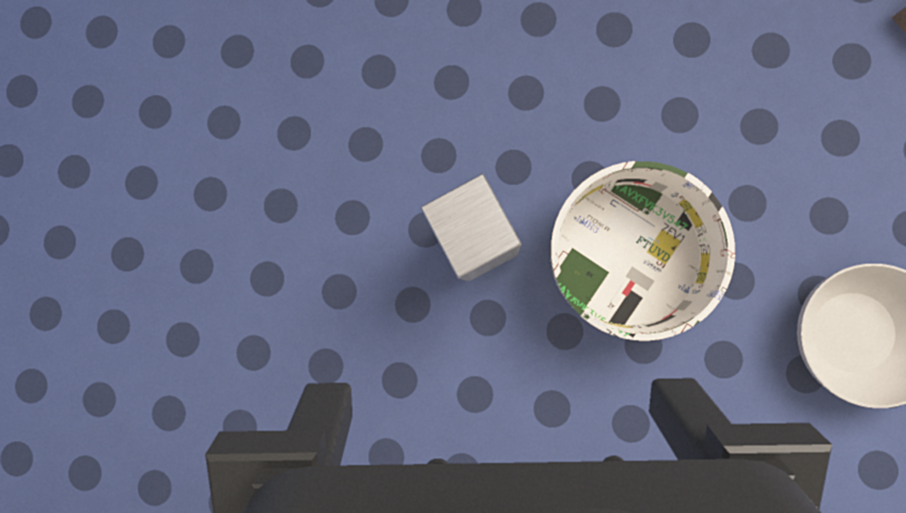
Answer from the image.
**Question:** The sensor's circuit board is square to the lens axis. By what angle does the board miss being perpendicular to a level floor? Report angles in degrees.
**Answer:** Roughly 84 deg.

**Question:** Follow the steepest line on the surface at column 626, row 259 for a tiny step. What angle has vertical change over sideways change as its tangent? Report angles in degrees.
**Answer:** Roughly 0 deg.

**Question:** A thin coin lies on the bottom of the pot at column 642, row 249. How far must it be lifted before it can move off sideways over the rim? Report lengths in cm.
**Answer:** Roughly 4.7 centimetres.

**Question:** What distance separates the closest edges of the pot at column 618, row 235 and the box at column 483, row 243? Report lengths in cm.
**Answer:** Roughly 2.1 centimetres.

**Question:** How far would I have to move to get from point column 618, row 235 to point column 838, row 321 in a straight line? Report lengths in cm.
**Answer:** Roughly 16.0 centimetres.

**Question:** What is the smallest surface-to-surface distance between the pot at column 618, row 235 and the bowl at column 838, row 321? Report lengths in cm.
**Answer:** Roughly 6.0 centimetres.

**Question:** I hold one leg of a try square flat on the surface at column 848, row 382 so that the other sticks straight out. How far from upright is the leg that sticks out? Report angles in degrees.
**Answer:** Roughly 38 deg.

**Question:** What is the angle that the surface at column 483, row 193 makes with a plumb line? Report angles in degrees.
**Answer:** Roughly 90 deg.

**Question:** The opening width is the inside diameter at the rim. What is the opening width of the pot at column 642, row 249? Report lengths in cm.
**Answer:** Roughly 10.5 centimetres.

